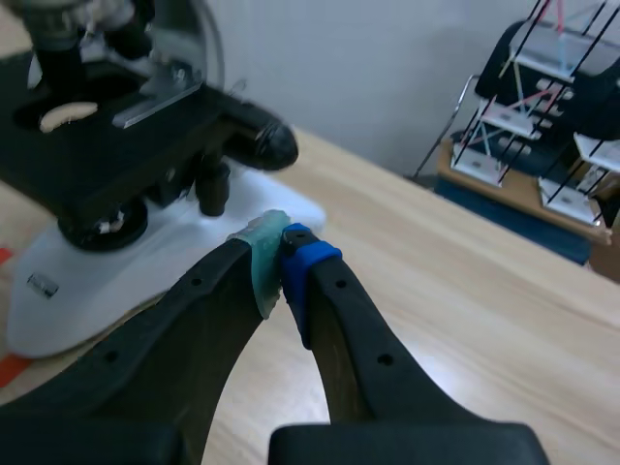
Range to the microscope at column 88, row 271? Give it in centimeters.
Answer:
Roughly 28.6 cm.
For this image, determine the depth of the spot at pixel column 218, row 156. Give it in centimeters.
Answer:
29.1 cm, roughly.
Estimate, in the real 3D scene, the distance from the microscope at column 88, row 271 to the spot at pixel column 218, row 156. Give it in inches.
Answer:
My estimate is 5.2 in.
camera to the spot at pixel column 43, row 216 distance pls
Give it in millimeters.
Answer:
388 mm or so.
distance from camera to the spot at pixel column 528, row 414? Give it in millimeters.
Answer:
It's about 360 mm away.
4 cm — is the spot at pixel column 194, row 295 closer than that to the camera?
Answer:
No.
